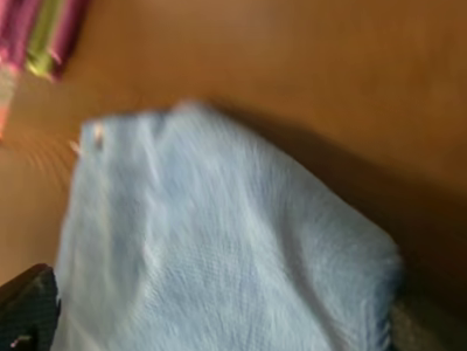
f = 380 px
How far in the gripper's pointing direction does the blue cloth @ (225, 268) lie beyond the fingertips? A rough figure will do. 5 cm
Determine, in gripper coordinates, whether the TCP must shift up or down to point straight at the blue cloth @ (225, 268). Down
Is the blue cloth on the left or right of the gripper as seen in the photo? Right
